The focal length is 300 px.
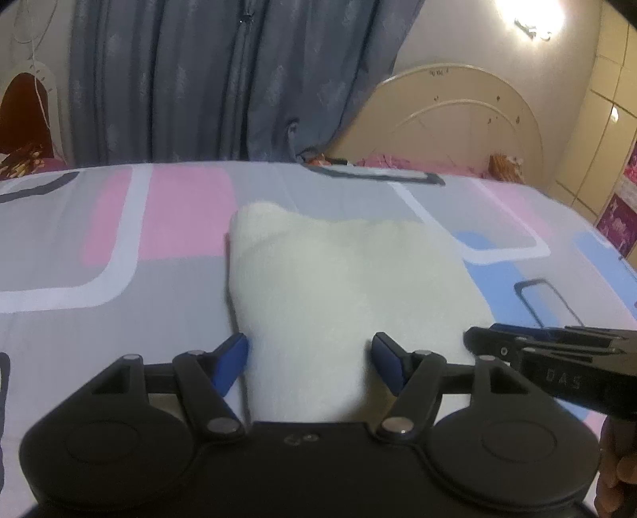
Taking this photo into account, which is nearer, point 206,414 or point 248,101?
point 206,414

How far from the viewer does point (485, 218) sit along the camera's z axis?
0.393 m

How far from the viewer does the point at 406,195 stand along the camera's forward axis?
0.385 metres

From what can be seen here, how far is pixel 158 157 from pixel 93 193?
895 millimetres

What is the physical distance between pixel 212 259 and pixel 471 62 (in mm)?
1646

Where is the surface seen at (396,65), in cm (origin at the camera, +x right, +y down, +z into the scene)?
(38.5, -91.9, 107.3)

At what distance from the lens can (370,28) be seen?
866mm

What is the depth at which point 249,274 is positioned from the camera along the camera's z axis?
17.9 cm

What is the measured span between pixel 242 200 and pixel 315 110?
926 mm

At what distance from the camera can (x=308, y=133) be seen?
1079mm

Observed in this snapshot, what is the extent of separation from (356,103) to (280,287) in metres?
1.121

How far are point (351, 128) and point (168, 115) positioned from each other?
0.777 metres

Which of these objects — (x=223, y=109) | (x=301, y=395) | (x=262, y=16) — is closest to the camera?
(x=301, y=395)

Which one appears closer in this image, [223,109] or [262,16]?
[262,16]

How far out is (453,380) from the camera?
0.090 meters

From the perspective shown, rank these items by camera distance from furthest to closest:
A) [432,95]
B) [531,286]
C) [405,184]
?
[432,95] > [405,184] > [531,286]

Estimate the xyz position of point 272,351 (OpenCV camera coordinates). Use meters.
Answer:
(-0.019, 0.041, 0.142)

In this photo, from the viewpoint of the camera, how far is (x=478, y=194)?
0.458 meters

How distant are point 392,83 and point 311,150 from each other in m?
0.513

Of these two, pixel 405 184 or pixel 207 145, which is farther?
pixel 207 145

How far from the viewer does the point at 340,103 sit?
1.036 metres

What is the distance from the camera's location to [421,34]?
968mm

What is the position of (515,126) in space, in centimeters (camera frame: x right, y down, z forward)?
(129.7, -90.7, 139.4)
